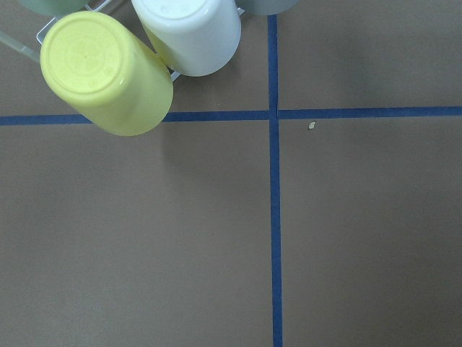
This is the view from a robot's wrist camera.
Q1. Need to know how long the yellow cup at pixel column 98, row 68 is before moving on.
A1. Somewhere around 9.7 cm.

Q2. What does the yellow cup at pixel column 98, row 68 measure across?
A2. About 5.8 cm, judging by the image.

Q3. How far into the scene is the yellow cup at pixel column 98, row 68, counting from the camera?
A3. 19.5 cm or so.

